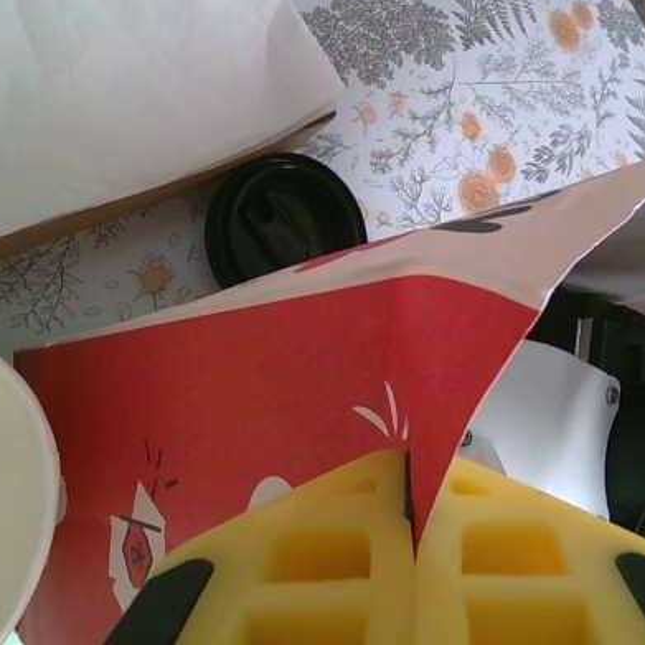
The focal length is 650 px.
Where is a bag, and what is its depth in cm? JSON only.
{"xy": [203, 406], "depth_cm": 14.7}
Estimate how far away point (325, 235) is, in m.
0.369
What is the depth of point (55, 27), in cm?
28.6
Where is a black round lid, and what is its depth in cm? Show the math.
Position in the image: (284, 211)
Endpoints: (205, 235), (348, 188)
Apparent span = √((348 - 205)² + (235 - 188)²) = 151 px
Physical span ≈ 8.6 cm
Distance = focal length × physical span / apparent span = 650 × 8.6 / 151 = 37.0 cm
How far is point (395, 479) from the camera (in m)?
0.081
